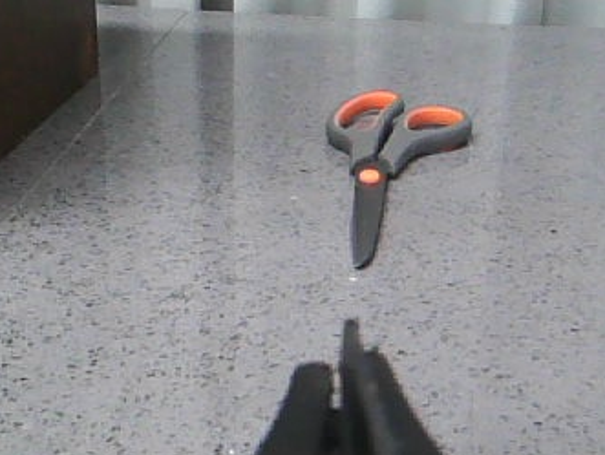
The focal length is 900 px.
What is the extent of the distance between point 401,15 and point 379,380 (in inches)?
27.55

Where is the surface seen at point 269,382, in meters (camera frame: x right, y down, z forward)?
(-0.010, 0.049, 0.288)

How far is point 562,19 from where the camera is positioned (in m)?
0.772

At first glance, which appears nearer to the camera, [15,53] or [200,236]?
[200,236]

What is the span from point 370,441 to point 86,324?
0.784 ft

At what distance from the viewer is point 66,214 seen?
0.393 meters

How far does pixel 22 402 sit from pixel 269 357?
7.7 centimetres

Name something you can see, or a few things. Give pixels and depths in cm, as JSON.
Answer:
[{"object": "scissors", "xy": [381, 156], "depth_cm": 45.1}]

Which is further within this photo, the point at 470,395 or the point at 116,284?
the point at 116,284

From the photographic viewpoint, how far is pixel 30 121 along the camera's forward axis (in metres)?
0.474

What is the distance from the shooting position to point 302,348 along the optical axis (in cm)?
30.6

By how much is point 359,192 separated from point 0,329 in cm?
17.3

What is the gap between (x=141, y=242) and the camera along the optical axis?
0.371 m

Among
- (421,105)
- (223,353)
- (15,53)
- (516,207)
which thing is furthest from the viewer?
(421,105)

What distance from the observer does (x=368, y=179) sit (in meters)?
0.422

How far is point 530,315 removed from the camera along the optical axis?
1.080ft

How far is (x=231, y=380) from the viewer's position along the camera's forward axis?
28.8cm

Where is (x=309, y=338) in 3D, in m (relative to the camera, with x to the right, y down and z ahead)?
(0.003, 0.038, 0.311)
